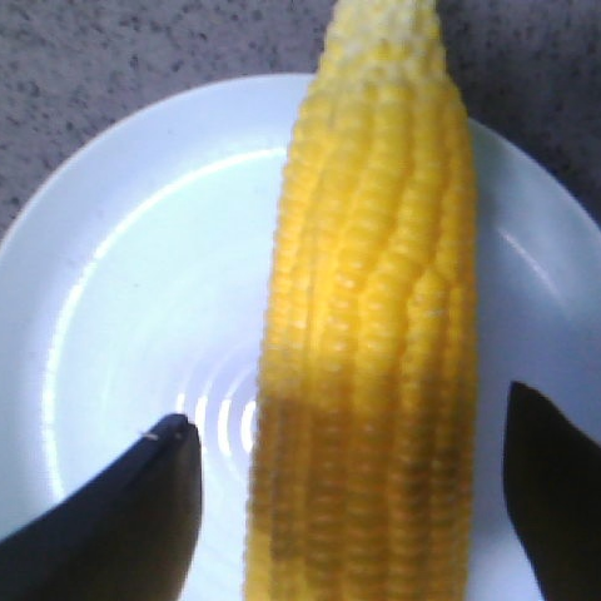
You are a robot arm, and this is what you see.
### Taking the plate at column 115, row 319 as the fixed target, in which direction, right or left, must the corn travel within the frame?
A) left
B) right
A

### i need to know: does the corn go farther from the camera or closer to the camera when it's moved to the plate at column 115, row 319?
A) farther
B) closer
A

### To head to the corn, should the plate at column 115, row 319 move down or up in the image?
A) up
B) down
B

